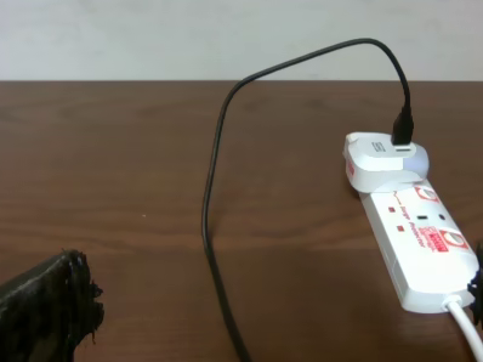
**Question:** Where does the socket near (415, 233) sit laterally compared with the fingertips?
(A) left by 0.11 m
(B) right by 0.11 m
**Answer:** (B) right by 0.11 m

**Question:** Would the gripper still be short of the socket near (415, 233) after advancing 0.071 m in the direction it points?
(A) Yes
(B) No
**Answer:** (A) Yes

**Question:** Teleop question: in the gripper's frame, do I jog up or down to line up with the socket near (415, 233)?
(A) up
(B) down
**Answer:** (B) down

